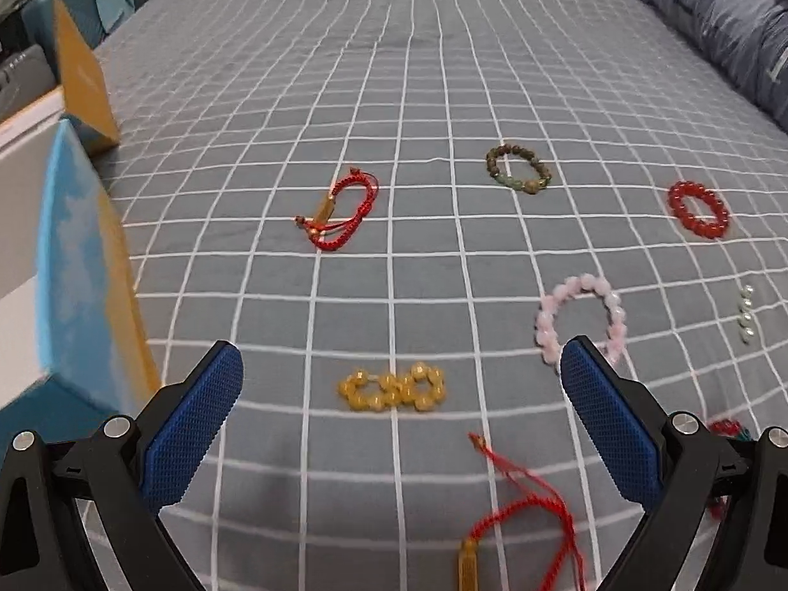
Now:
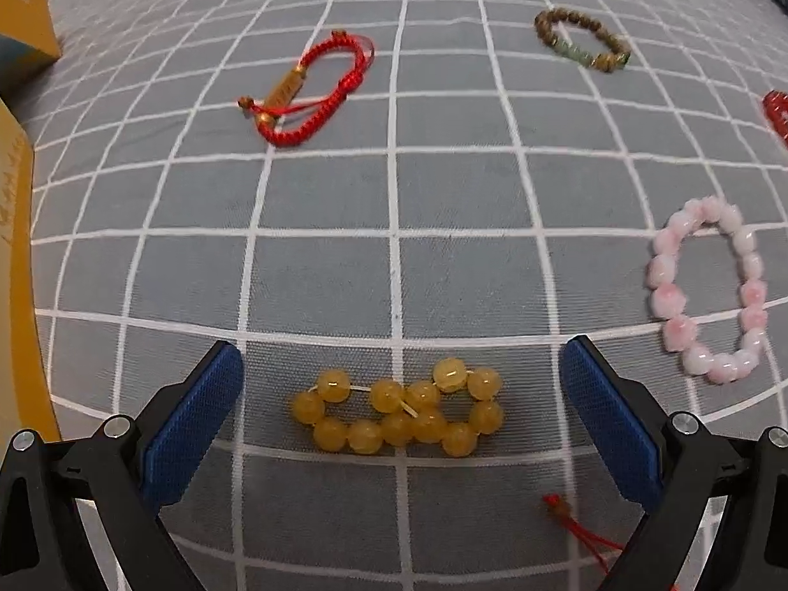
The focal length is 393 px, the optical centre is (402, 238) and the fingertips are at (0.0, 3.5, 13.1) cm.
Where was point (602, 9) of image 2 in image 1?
[542, 137]
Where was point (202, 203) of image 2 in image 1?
[278, 280]
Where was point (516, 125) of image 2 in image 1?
[463, 238]
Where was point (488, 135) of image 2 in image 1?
[445, 245]
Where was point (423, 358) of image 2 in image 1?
[406, 363]
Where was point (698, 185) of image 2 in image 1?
[583, 266]
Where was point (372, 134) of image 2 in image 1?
[378, 244]
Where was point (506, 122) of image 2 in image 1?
[457, 236]
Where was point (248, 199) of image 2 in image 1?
[308, 280]
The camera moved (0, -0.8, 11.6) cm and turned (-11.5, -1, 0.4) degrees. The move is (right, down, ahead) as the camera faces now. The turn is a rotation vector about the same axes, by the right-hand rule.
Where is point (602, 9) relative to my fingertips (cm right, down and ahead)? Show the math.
In image 1: (542, 137)
Lens distortion: too large to triangulate
Depth ≈ 22.5 cm
Right of the camera ≈ 14.7 cm
Down from the camera ≈ -16.8 cm
Offset = (right, down, depth) - fingertips = (14.7, -16.8, 22.5) - (0.0, 3.5, 13.1) = (14.7, -20.3, 9.4) cm
Between the fingers? no
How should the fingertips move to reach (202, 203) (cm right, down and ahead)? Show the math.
In image 1: (278, 280)
Lens distortion: too large to triangulate
Depth ≈ 14.0 cm
Right of the camera ≈ -7.9 cm
Down from the camera ≈ -1.4 cm
Offset = (right, down, depth) - fingertips = (-7.9, -1.4, 14.0) - (0.0, 3.5, 13.1) = (-7.9, -4.9, 0.9) cm
Between the fingers? no
